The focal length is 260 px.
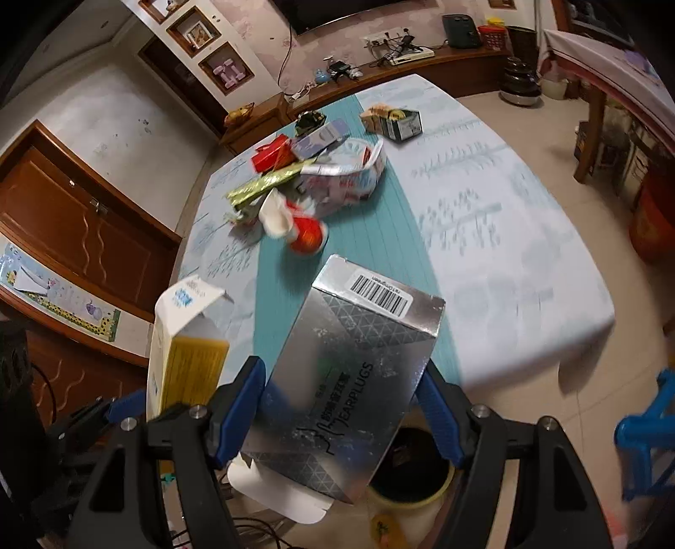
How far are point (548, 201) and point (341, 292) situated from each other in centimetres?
27.9

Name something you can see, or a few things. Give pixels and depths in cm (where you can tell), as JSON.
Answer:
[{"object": "wooden cabinet", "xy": [76, 224]}, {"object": "dark-lined trash bin", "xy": [418, 473], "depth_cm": 57.3}, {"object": "small dark box", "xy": [398, 125], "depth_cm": 32.1}, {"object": "blue stool", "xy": [646, 435]}]

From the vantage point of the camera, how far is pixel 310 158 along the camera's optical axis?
41.1 cm

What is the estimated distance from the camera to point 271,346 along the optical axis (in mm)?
293

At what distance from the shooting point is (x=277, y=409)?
0.325 ft

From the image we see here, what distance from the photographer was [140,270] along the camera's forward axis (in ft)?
5.715

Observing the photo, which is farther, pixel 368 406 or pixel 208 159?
pixel 208 159

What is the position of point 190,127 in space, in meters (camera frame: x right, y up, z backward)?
(-1.886, 2.078, -2.406)

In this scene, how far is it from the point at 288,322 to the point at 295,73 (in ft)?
6.730

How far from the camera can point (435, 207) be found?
275mm

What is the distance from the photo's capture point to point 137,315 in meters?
1.495

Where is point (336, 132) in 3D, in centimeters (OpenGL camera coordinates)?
(-0.4, 27.9, -39.4)

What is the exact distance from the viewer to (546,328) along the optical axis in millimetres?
173

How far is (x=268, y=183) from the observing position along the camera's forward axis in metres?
0.352

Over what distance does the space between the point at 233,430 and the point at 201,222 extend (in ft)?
1.872

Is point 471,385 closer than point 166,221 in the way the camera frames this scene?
Yes

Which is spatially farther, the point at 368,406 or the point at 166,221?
the point at 166,221

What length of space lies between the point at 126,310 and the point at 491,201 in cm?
209.3
